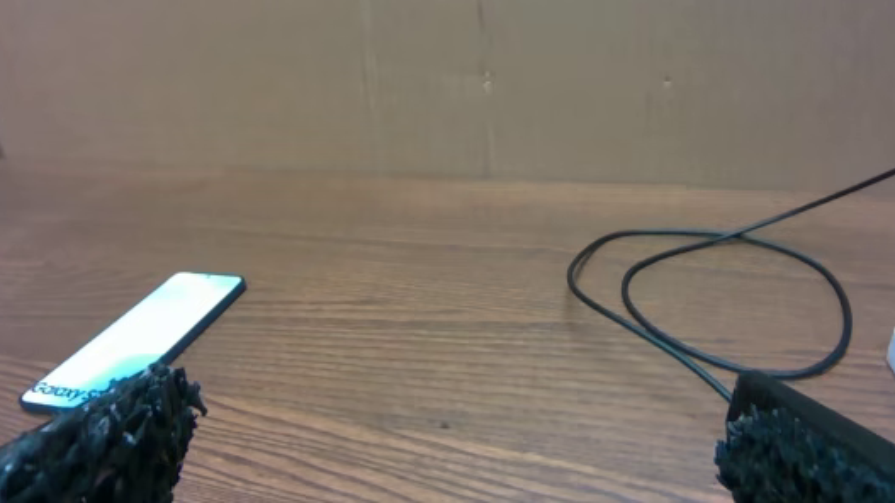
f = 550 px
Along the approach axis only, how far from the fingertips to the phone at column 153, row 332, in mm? approx. 264 millimetres
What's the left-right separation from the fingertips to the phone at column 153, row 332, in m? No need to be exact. 0.24 metres left
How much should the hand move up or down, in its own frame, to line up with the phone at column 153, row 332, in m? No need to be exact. 0.20 metres down
